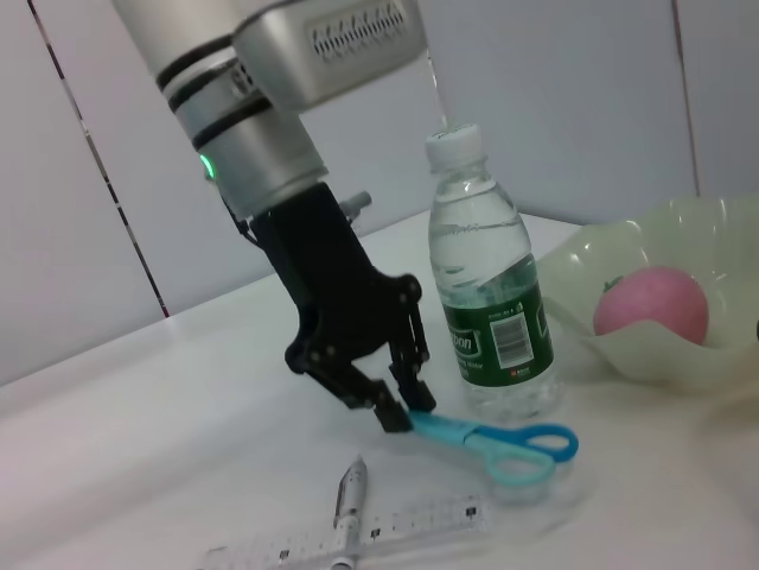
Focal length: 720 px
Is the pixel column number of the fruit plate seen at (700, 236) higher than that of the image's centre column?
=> yes
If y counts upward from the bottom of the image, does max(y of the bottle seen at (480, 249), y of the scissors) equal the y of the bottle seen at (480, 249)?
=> yes
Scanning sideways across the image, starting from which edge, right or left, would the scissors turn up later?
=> left
